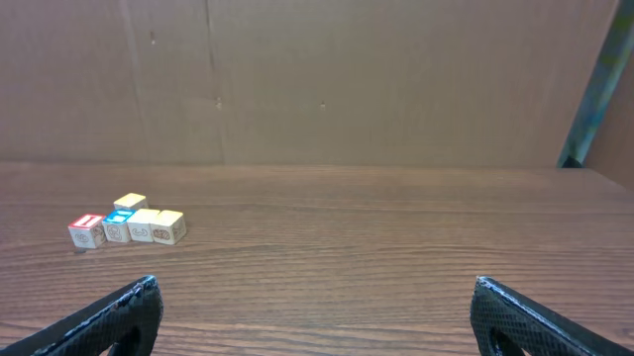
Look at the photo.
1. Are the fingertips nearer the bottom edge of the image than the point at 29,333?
No.
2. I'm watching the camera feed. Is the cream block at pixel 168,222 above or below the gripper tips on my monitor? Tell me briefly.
The cream block at pixel 168,222 appears above the gripper tips in the picture.
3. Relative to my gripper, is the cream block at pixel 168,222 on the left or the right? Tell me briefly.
Should be left.
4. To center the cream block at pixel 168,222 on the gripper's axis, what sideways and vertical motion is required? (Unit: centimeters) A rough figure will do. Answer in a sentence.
To center the cream block at pixel 168,222 on the tool axis, the gripper moves 18 centimetres left and 15 centimetres down.
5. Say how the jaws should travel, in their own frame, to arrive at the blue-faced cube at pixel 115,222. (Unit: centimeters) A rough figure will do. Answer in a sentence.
Go 25 centimetres left, 15 centimetres down and 27 centimetres forward.
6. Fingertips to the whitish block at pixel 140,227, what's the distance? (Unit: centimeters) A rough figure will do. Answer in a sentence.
I estimate 38 centimetres.
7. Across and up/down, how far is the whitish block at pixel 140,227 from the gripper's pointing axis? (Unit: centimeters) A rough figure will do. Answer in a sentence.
In the end effector's frame, pointing the fingers straight at the whitish block at pixel 140,227 calls for a shift of 22 centimetres left and 15 centimetres down.
